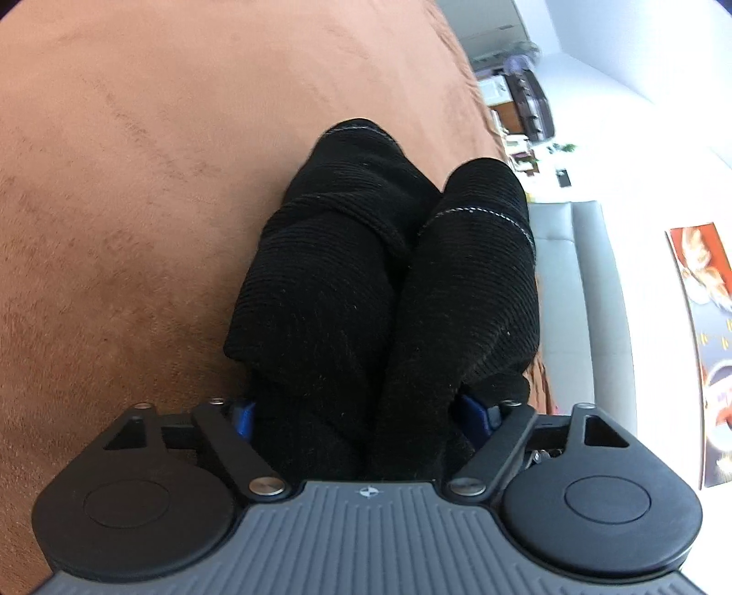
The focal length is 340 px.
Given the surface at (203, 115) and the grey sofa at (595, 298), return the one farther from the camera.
grey sofa at (595, 298)
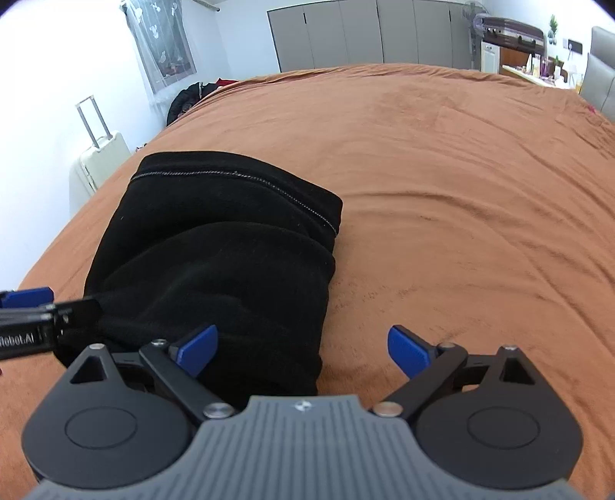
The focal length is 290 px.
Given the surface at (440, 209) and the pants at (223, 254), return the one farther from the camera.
surface at (440, 209)
